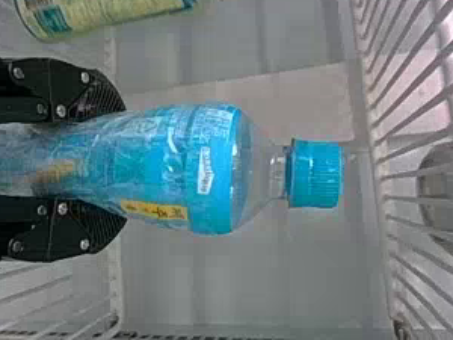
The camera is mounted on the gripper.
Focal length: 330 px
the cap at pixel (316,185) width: 2.1 cm
